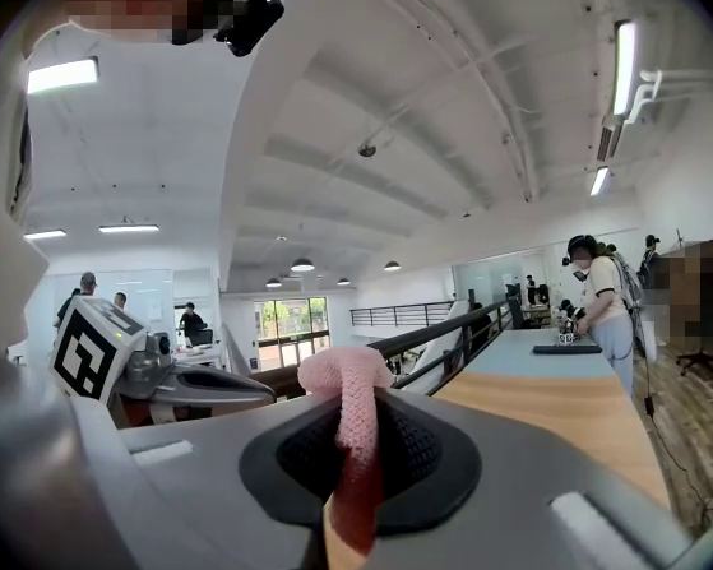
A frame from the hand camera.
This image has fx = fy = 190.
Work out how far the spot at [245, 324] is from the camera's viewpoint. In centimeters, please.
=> 646.3
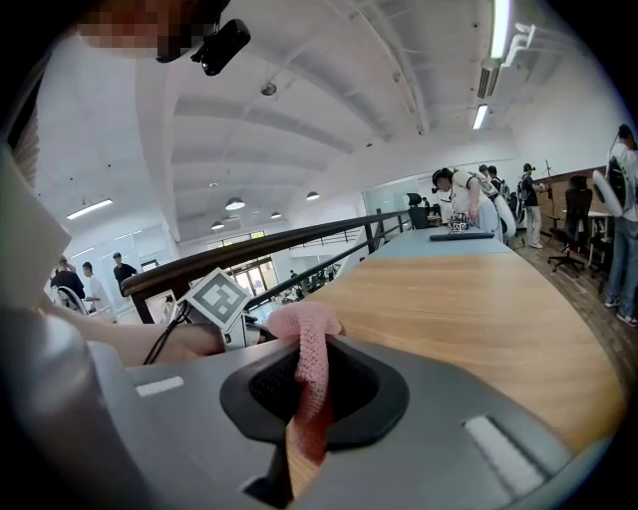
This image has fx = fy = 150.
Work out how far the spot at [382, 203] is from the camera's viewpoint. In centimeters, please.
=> 632.7
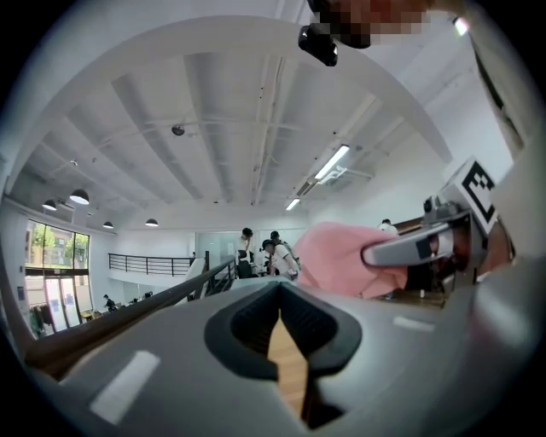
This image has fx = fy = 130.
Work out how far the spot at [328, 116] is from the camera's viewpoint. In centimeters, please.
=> 206.2
